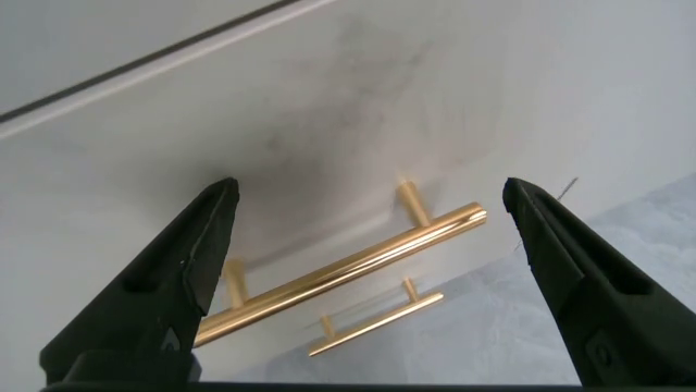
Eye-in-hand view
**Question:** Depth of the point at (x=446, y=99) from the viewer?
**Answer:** Looks like 13.2 centimetres.

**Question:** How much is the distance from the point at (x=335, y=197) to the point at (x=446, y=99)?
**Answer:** About 6.0 centimetres.

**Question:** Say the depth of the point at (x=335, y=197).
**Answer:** Close to 15.6 centimetres.

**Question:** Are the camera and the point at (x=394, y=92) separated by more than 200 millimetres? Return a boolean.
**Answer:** false

